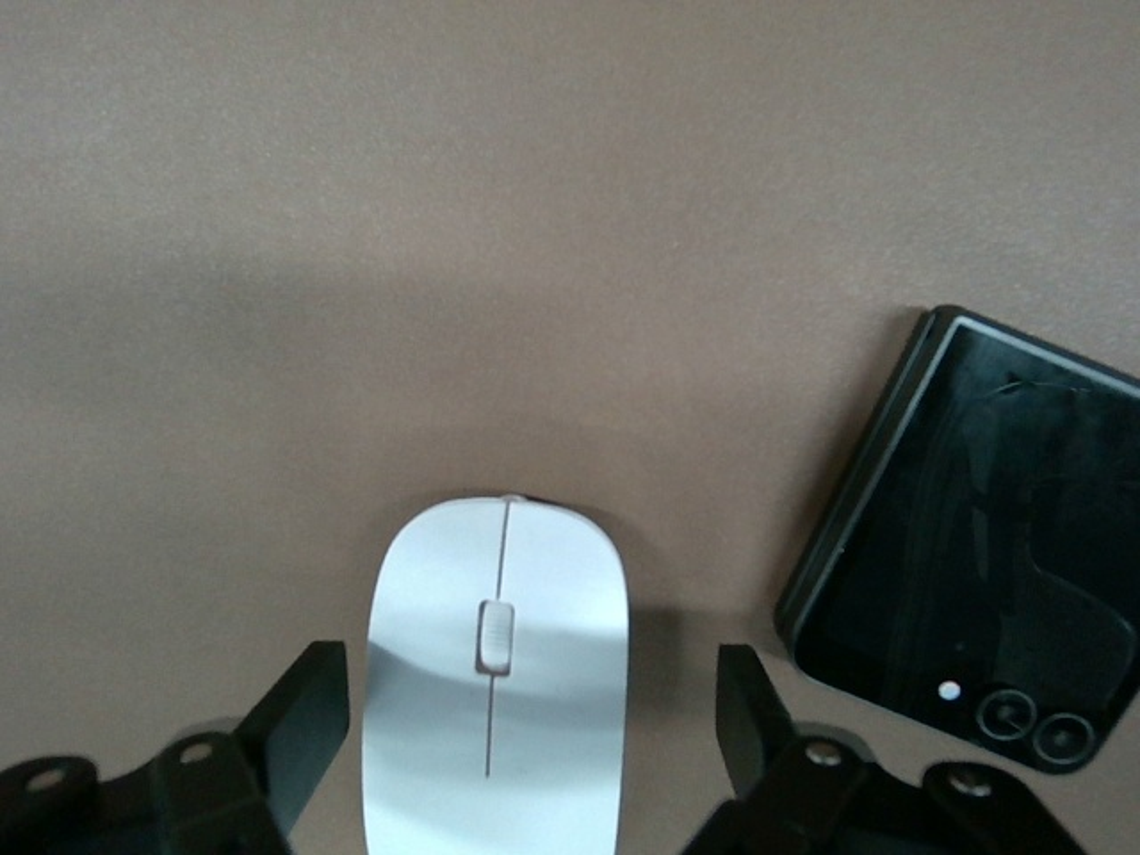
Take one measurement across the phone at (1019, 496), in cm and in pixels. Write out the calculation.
Actual span ≈ 8.2 cm
Opposite edges: (926, 724), (1077, 357)
Span in the image = sqrt((1077 - 926)^2 + (724 - 357)^2) = 397 px
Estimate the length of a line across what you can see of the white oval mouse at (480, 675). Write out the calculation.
Actual span ≈ 5.4 cm
Opposite edges: (369, 675), (626, 675)
Span in the image = 626 - 369 = 257 px
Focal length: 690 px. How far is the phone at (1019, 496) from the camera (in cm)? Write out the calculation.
Depth = focal length * actual span / span in the image = 690 * 8.2 / 397 = 14.3 cm
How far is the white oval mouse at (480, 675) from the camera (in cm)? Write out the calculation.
Depth = focal length * actual span / span in the image = 690 * 5.4 / 257 = 14.5 cm
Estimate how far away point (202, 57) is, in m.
0.147
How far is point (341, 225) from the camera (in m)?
0.150
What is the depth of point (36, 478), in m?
0.165
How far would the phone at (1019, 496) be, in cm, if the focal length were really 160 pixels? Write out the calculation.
Depth = focal length * actual span / span in the image = 160 * 8.2 / 397 = 3.3 cm
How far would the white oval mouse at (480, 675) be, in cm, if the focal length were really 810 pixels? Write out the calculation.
Depth = focal length * actual span / span in the image = 810 * 5.4 / 257 = 17.0 cm
